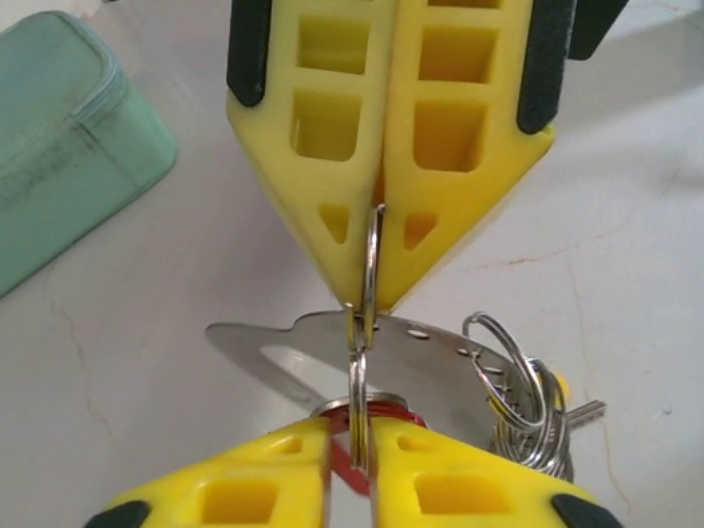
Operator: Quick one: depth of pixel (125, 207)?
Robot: around 0.426 m
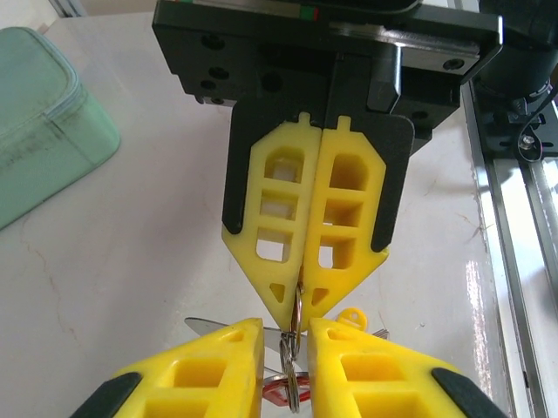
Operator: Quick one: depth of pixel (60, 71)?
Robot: around 0.375 m
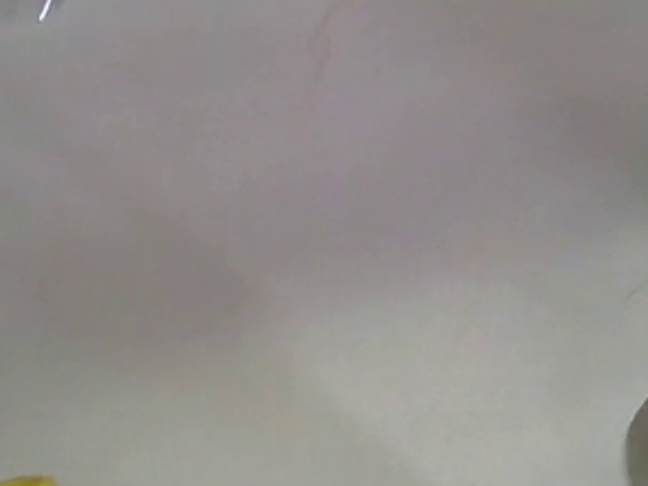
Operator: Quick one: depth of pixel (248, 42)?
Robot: around 0.336 m
